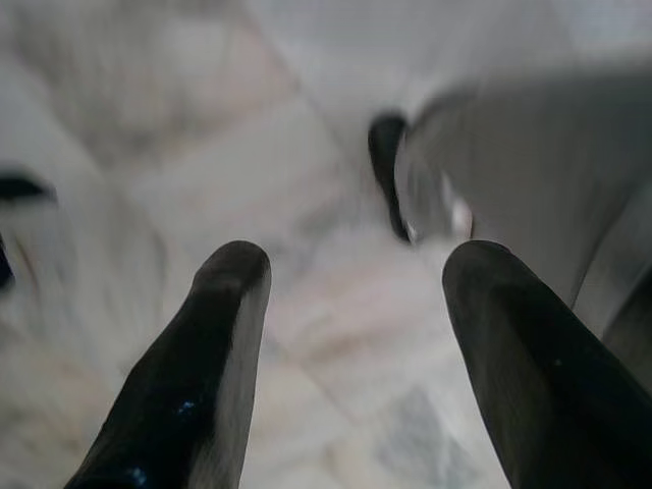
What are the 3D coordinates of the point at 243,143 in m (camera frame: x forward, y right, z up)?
(0.556, -0.117, 0.144)

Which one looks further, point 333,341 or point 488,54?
point 333,341

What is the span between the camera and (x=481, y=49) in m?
0.524

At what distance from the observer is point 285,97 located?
1.769ft

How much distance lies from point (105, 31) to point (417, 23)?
396 millimetres

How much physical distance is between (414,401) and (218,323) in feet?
2.206

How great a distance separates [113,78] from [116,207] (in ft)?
0.566

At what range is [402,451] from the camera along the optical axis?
709 mm

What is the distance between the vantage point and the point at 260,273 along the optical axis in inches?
3.63

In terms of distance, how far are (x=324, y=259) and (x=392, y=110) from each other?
229mm

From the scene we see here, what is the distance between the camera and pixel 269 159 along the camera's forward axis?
56.4cm

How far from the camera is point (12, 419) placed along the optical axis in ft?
2.551

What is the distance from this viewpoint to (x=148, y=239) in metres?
0.595

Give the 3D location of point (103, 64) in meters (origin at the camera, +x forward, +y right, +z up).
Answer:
(0.524, -0.294, 0.239)

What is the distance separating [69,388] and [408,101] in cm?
75.0

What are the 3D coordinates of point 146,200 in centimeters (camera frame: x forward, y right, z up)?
(57.7, -26.1, 6.9)

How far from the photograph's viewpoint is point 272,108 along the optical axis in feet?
1.783

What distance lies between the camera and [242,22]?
0.511m

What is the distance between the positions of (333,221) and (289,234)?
0.067 meters

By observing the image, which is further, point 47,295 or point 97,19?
point 47,295

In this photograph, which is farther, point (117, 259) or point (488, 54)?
point (117, 259)
